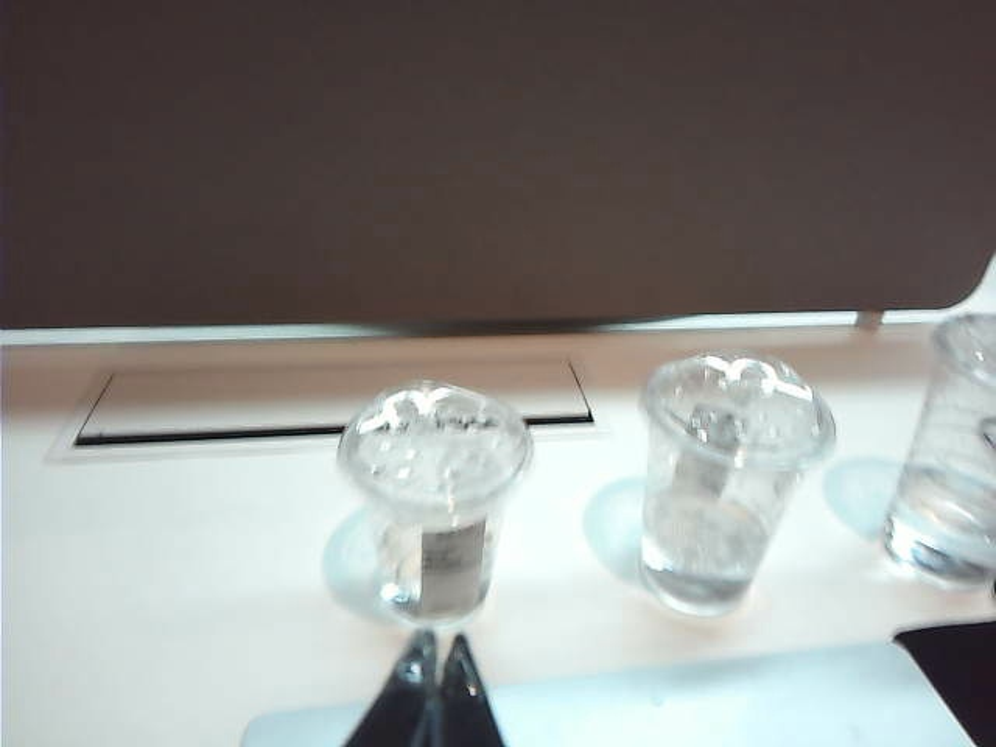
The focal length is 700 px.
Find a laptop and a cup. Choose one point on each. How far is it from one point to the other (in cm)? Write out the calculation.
Laptop: at (623, 705), depth: about 33.3 cm
Cup: at (438, 498), depth: about 32.4 cm
Offset in the image plane: about 13.1 cm
Depth offset = 33.3 - 32.4 = 0.9 cm
Straight-line distance = sqrt(offset in the image plane^2 + depth offset^2) = sqrt(13.1^2 + 0.9^2) = 13.1 cm
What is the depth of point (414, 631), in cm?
38.5
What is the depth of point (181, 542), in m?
0.430
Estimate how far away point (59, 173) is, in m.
0.520
